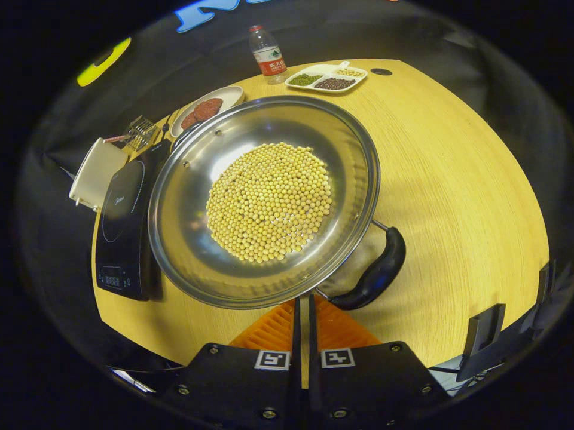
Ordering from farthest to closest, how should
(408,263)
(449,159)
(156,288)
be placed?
(156,288)
(449,159)
(408,263)

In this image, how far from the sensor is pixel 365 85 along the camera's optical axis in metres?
0.295

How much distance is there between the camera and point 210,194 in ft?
0.778

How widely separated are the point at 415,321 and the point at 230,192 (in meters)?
0.274

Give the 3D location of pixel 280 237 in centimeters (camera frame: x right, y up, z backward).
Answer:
(-0.7, -2.7, -19.4)

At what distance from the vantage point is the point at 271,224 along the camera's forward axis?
0.658 ft

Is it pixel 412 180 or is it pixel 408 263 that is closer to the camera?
pixel 408 263

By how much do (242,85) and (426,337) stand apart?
2.409 feet

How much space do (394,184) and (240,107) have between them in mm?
224

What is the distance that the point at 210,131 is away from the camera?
8.62 inches

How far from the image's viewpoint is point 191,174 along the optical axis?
230mm

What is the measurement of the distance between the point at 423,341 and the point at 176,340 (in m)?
0.348

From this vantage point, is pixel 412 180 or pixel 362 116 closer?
pixel 412 180

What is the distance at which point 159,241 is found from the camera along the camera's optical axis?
0.580ft

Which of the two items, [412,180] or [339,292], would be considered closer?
[339,292]

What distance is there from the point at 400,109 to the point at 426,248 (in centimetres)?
27.3

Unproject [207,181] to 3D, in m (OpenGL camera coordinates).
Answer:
(-0.108, 0.051, -0.240)

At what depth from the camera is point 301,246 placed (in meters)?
0.187

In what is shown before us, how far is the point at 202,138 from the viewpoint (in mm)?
221

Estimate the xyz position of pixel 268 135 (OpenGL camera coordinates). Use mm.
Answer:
(-25, 114, -225)

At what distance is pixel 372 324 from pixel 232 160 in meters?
0.279

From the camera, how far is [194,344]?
19.4 cm

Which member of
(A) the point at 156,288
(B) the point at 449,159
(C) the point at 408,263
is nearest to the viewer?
(C) the point at 408,263
